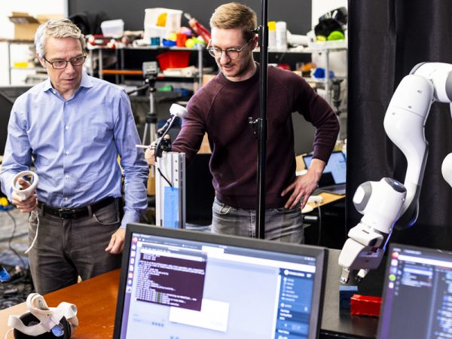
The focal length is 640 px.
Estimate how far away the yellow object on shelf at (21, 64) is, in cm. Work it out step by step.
Endpoints: (13, 65), (33, 65)
Actual size ≈ 23.4 cm
Apparent size = 33 − 13 = 20 px
Distance from the camera = focal length × actual size ÷ apparent size = 640 × 23.4 ÷ 20 = 748.8 cm
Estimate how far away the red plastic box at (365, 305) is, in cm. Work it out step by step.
Endpoints: (350, 305), (380, 305)
Actual size ≈ 7.0 cm
Apparent size = 380 − 350 = 30 px
Distance from the camera = focal length × actual size ÷ apparent size = 640 × 7.0 ÷ 30 = 149.3 cm
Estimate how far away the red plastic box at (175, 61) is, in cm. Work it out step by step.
Endpoints: (157, 61), (190, 57)
Actual size ≈ 33.8 cm
Apparent size = √((190 − 157)² + (61 − 57)²) = 33 px
Distance from the camera = focal length × actual size ÷ apparent size = 640 × 33.8 ÷ 33 = 655.5 cm
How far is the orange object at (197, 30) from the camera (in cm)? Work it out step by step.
Endpoints: (184, 14), (210, 39)
Actual size ≈ 36.0 cm
Apparent size = √((210 − 184)² + (39 − 14)²) = 36 px
Distance from the camera = focal length × actual size ÷ apparent size = 640 × 36.0 ÷ 36 = 640.0 cm
